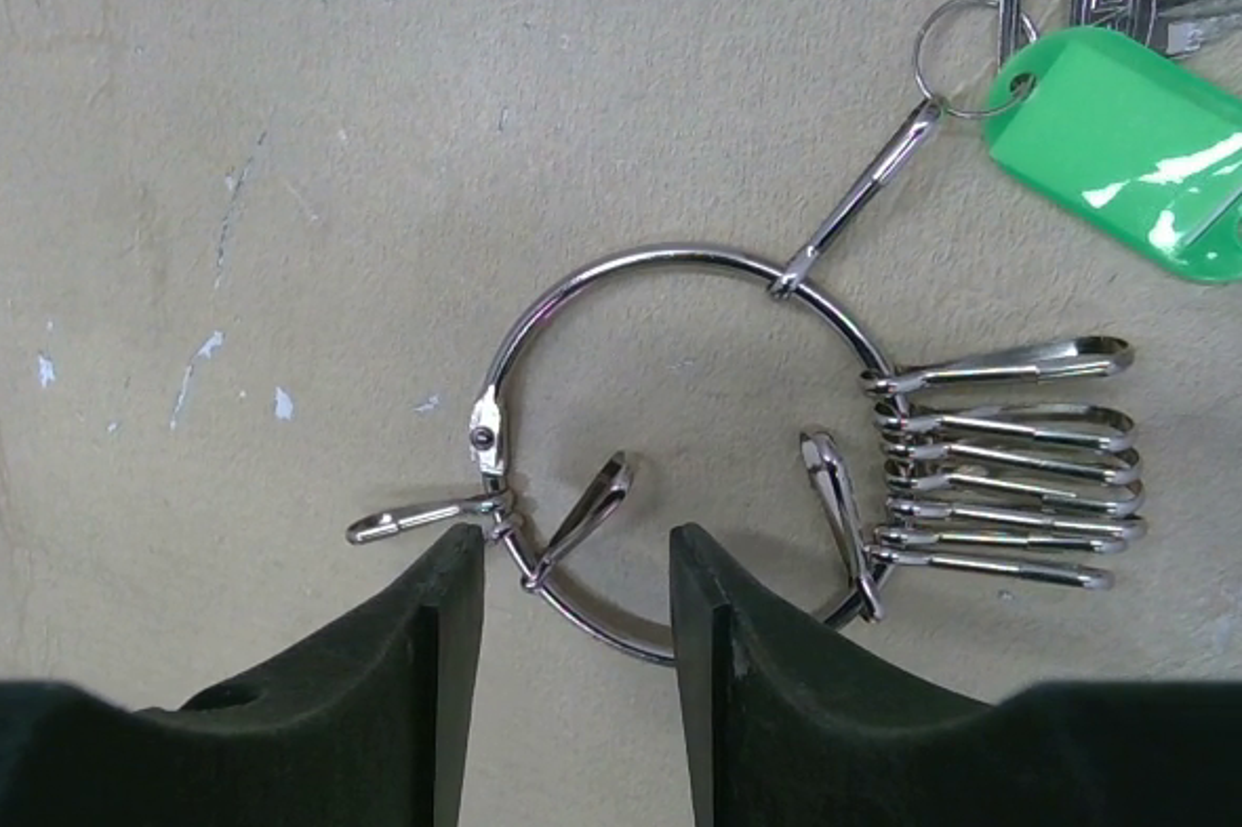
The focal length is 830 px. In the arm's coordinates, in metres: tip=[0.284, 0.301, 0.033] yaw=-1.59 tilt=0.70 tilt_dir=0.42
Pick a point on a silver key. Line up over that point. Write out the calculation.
Silver key: pixel (1173, 7)
Going straight down, the gripper lands at: (605, 513)
Error right in the picture ≈ 0.084 m
Error up in the picture ≈ 0.085 m
Picture right, in the arm's axes = (cos(yaw), sin(yaw)) = (cos(-1.59), sin(-1.59)) = (-0.019, -1.000)
Picture up, in the arm's axes = (-sin(yaw), cos(yaw)) = (1.000, -0.019)
Move = error right × picture right + error up × picture up = 0.084 × (-0.019, -1.000) + 0.085 × (1.000, -0.019) = (0.083, -0.086) m
Target = tip + move = (0.284, 0.301) + (0.083, -0.086) = (0.367, 0.215) m
Length of the move = √(0.083² + (-0.086)²) = 0.120 m
Lined up before moving (within 0.02 m)? 0.120 ≥ 0.02, so no
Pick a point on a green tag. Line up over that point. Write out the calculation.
Green tag: pixel (1123, 137)
Going straight down, the gripper lands at: (605, 513)
Error right in the picture ≈ 0.080 m
Error up in the picture ≈ 0.068 m
Picture right, in the arm's axes = (cos(yaw), sin(yaw)) = (cos(-1.59), sin(-1.59)) = (-0.019, -1.000)
Picture up, in the arm's axes = (-sin(yaw), cos(yaw)) = (1.000, -0.019)
Move = error right × picture right + error up × picture up = 0.080 × (-0.019, -1.000) + 0.068 × (1.000, -0.019) = (0.066, -0.081) m
Target = tip + move = (0.284, 0.301) + (0.066, -0.081) = (0.350, 0.220) m
Length of the move = √(0.066² + (-0.081)²) = 0.104 m
Lined up before moving (within 0.02 m)? 0.104 ≥ 0.02, so no
